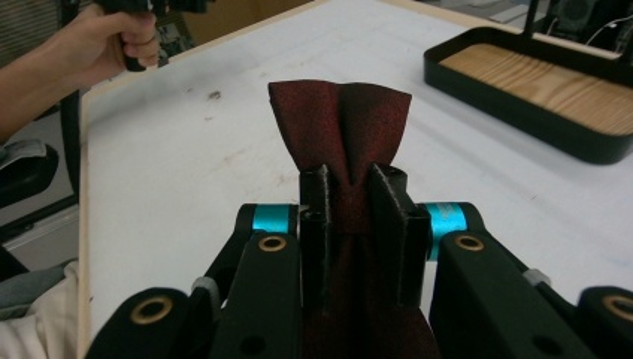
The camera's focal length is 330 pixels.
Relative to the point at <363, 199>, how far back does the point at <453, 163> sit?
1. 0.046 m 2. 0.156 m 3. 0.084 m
2
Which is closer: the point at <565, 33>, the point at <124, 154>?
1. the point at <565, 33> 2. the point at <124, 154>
2
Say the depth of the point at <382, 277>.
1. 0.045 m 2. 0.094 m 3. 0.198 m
2
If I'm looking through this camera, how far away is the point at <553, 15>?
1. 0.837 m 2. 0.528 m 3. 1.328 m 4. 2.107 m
3
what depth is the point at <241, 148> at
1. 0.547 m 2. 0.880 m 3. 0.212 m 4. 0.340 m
4
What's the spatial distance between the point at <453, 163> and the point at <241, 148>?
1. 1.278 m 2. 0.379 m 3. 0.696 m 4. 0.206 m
4
